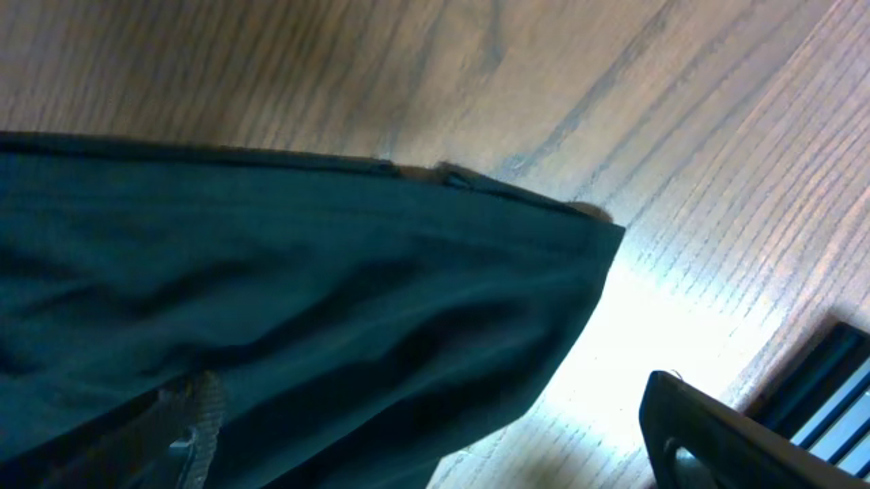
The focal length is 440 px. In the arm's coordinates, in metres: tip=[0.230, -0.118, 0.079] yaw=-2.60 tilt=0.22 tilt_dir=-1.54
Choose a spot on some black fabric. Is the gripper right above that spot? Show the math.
Black fabric: pixel (378, 298)
Where the gripper would land: (407, 275)
Gap right in the image ≈ -0.012 m
Gap up in the image ≈ -0.010 m
Image right, in the arm's axes = (cos(yaw), sin(yaw)) = (cos(-2.60), sin(-2.60)) = (-0.857, -0.516)
Image up, in the arm's axes = (-sin(yaw), cos(yaw)) = (0.516, -0.857)
Move = gap right × image right + gap up × image up = -0.012 × (-0.857, -0.516) + (-0.010) × (0.516, -0.857) = (0.005, 0.015) m
New position = tip + move = (0.230, -0.118) + (0.005, 0.015) = (0.235, -0.103) m
Length of the move = √(0.005² + 0.015²) = 0.016 m
Lined up (within 0.02 m)? 0.016 < 0.02, so yes
